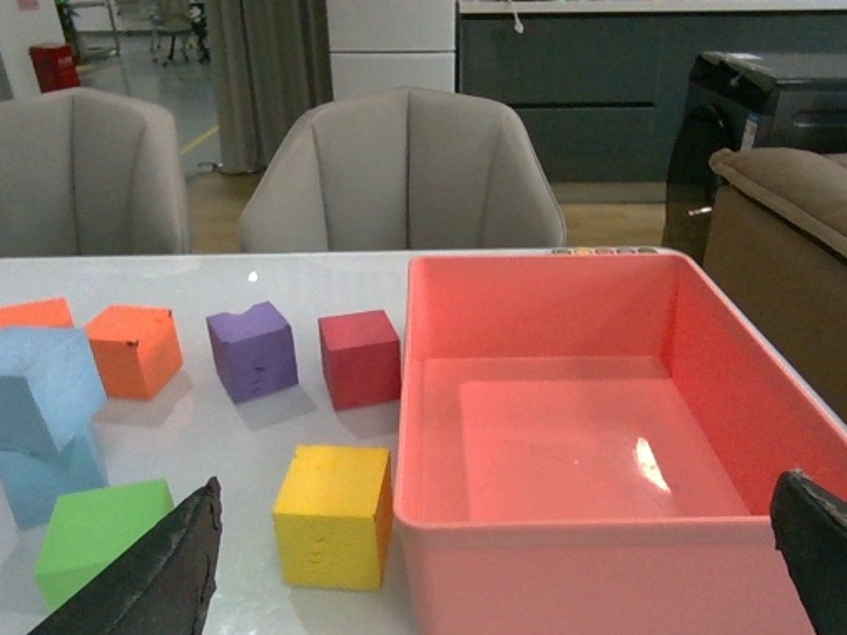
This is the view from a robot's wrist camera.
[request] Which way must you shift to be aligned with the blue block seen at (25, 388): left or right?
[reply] Left
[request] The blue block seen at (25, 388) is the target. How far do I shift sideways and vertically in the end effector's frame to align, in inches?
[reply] Left 9.4 inches; down 5.8 inches
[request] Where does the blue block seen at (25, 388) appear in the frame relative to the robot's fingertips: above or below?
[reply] Above
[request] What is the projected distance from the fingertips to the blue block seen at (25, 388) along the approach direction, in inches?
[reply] 9.7 inches
